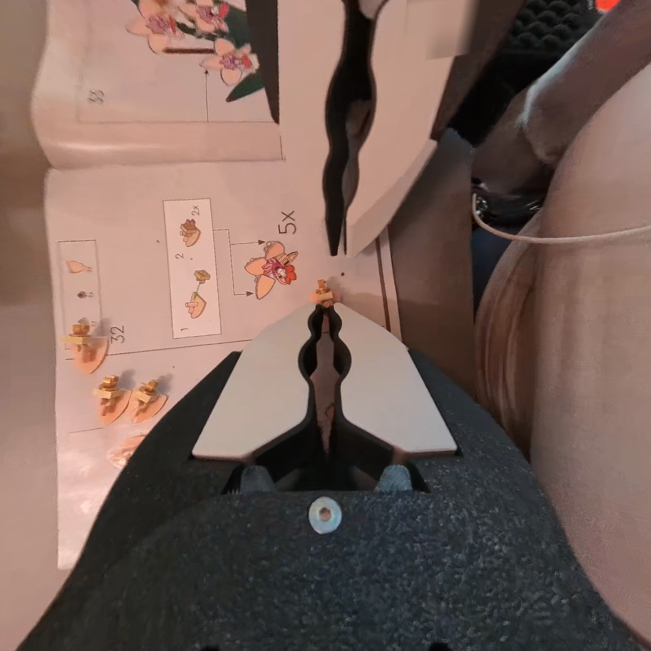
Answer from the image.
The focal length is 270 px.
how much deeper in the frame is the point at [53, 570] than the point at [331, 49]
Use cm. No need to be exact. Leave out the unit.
4
